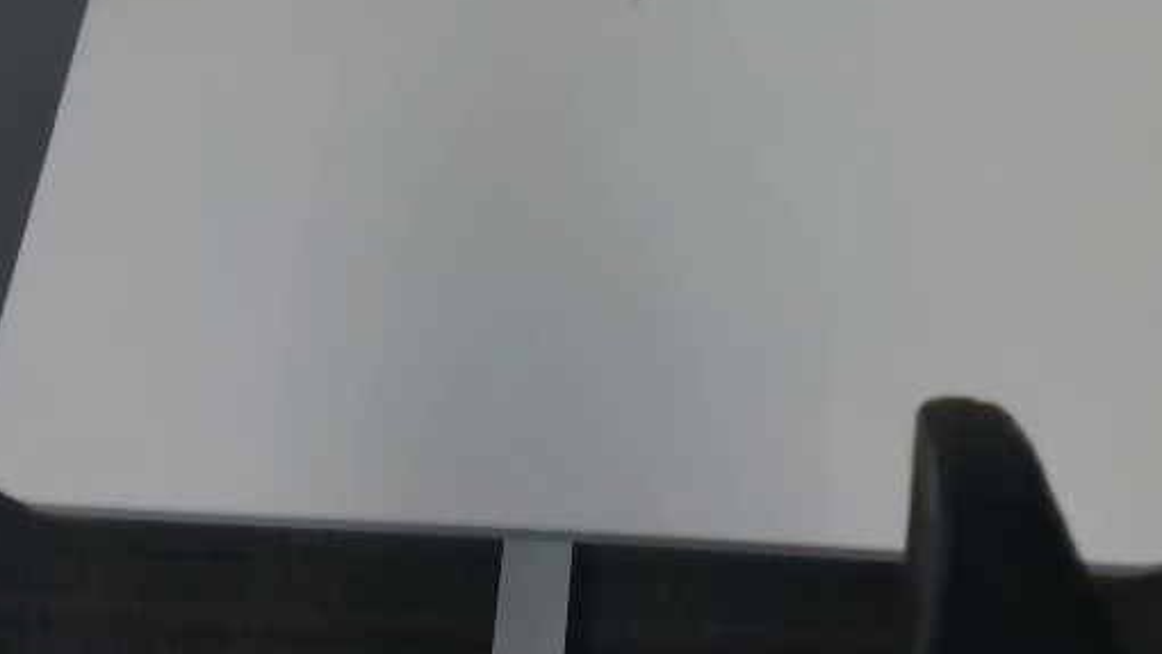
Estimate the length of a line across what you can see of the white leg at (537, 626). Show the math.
Real size ≈ 5.7 cm
Endpoints: (496, 623), (564, 629)
Size in pixels = √((564 - 496)² + (629 - 623)²) = 68 px
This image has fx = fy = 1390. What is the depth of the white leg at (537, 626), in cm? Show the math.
Depth = focal length · real size / size in pixels = 1390 · 5.7 / 68 = 116.5 cm
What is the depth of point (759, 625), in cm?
118.1
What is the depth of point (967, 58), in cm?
54.3
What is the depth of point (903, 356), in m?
0.49
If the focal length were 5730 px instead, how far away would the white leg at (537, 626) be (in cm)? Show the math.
Depth = focal length · real size / size in pixels = 5730 · 5.7 / 68 = 480.3 cm
